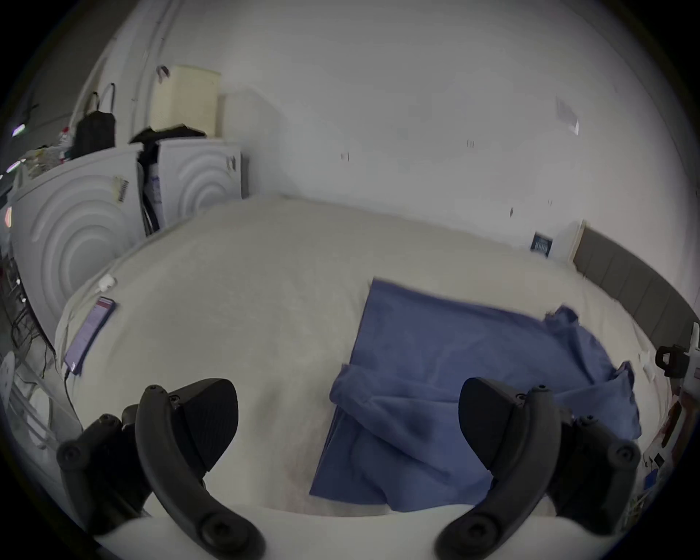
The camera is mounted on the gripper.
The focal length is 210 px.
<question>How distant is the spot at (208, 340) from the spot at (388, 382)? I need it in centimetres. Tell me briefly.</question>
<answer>The actual distance between the spot at (388, 382) and the spot at (208, 340) is close to 22.5cm.</answer>
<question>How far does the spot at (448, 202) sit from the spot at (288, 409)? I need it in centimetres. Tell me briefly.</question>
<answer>The distance from the spot at (288, 409) to the spot at (448, 202) is 114.1cm.</answer>
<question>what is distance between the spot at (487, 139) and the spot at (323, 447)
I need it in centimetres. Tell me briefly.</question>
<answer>The vector from the spot at (487, 139) to the spot at (323, 447) has a length of 131.7cm.</answer>
